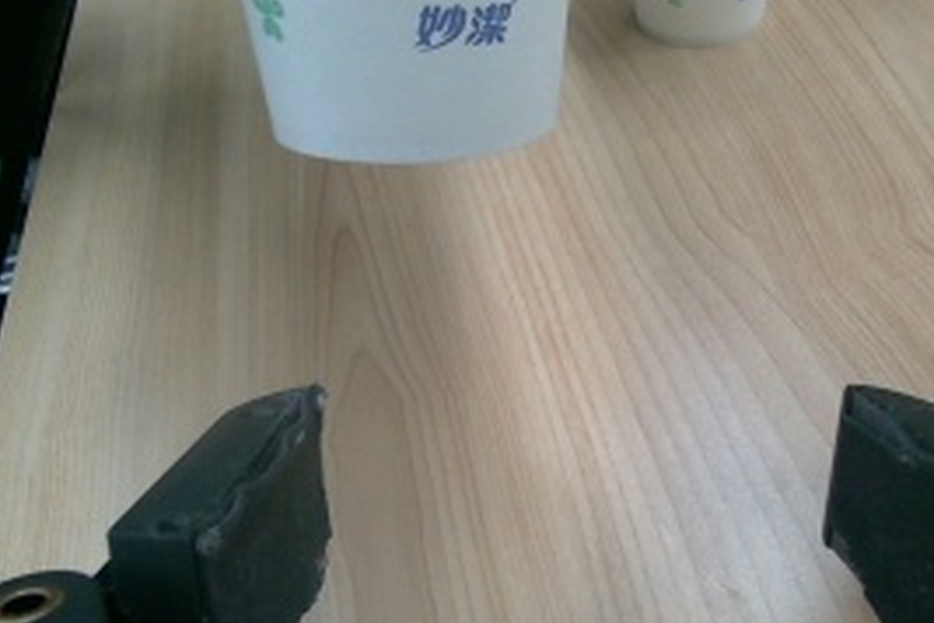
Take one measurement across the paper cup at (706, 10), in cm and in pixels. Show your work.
True size: about 4.8 cm
Edge pixels: (638, 10), (760, 10)
Apparent size = 760 - 638 = 122 px
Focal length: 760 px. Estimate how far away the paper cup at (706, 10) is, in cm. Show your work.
Depth = focal length * true size / apparent size = 760 * 4.8 / 122 = 29.9 cm
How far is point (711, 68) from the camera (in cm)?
30.0
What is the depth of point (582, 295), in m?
0.241
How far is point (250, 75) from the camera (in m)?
0.336
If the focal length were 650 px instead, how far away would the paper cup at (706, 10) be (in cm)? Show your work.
Depth = focal length * true size / apparent size = 650 * 4.8 / 122 = 25.6 cm
